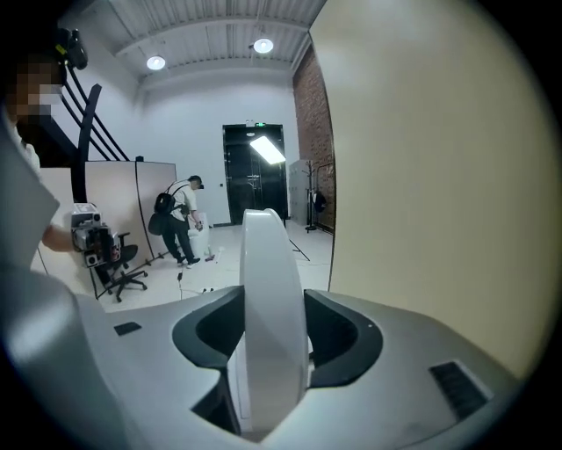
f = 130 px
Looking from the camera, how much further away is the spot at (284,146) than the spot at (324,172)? 114 cm
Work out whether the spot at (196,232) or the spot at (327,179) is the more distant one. the spot at (327,179)
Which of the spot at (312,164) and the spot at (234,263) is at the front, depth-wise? the spot at (234,263)
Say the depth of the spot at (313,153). 327 cm
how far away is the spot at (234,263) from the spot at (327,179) 257 cm
